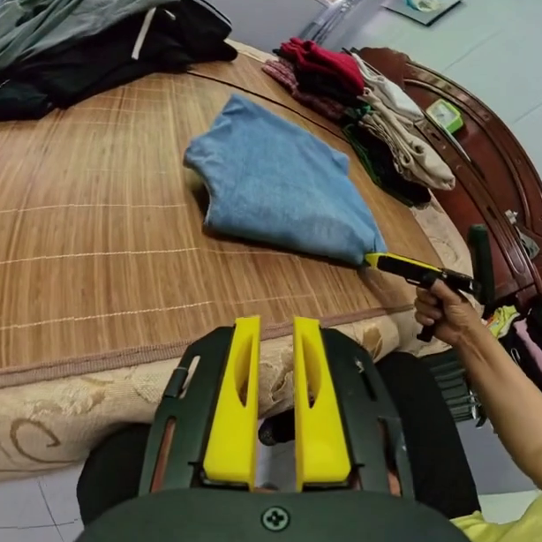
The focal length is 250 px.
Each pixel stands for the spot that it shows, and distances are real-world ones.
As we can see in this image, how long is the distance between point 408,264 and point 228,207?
294 millimetres

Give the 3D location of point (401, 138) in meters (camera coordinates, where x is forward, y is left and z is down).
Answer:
(0.885, -0.516, -0.565)

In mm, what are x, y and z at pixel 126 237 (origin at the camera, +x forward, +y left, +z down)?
(284, 178, -48)

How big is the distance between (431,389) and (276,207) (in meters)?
0.44

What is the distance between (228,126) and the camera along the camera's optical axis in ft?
1.26

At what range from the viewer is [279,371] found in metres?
0.30

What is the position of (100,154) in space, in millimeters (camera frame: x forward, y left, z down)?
(332, 268, -200)

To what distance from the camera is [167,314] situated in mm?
261

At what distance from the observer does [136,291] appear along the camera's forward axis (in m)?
0.26

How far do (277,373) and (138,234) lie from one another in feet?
0.84

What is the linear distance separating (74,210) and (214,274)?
0.21 m

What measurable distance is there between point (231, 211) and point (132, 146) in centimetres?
23.1

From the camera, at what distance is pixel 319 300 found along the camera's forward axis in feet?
1.32

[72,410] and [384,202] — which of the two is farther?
[384,202]

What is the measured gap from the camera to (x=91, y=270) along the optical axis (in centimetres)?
23.9

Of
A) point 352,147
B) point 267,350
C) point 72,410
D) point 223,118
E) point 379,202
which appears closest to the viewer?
point 72,410

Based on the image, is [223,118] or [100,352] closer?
[100,352]

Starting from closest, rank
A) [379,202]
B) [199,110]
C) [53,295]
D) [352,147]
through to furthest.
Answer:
[53,295] < [199,110] < [379,202] < [352,147]

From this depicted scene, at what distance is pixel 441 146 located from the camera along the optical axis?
118.0 centimetres

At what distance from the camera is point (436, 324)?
1.182 feet

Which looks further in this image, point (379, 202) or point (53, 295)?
point (379, 202)

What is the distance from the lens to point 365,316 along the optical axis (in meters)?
0.45

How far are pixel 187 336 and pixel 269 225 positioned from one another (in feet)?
0.67
